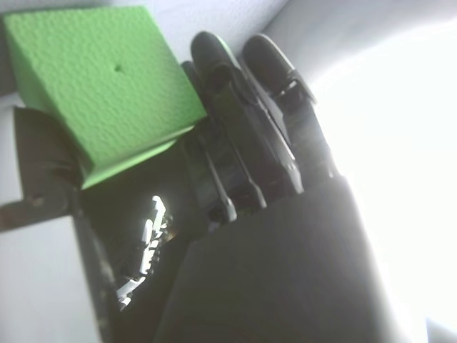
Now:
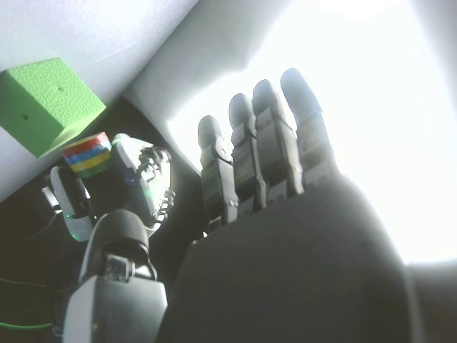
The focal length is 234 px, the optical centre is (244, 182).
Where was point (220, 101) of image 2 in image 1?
[386, 75]
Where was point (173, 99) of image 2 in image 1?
[304, 72]
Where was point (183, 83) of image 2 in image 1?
[325, 46]
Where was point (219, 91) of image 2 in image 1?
[390, 57]
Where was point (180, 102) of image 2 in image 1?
[313, 76]
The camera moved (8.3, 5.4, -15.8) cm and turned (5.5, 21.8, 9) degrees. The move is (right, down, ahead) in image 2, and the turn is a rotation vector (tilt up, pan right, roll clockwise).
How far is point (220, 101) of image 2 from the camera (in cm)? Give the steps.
In image 1: (386, 75)
Lens distortion: small
Without the rotation = (386, 75) rotated by (-5.5, -21.8, -9) degrees = (267, 101)
Shift in x = 267 − 220 = 47 px
Pixels from centre = 267 − 244 = 23 px
Depth = (focal length × move right − pixels from centre × move ahead) ÷ shift = (234 × 8.3 − 23 × (-15.8)) ÷ 47 = (1942.2 − (-363.4)) ÷ 47 = 2305.6 ÷ 47 = 49.1 cm
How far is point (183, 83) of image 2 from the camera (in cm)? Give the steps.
In image 1: (325, 46)
Lens distortion: small
Without the rotation = (325, 46) rotated by (-5.5, -21.8, -9) degrees = (213, 76)
Shift in x = 213 − 183 = 30 px
Pixels from centre = 213 − 244 = -31 px
Depth = (focal length × move right − pixels from centre × move ahead) ÷ shift = (234 × 8.3 − (-31) × (-15.8)) ÷ 30 = (1942.2 − 489.8) ÷ 30 = 1452.4 ÷ 30 = 48.4 cm
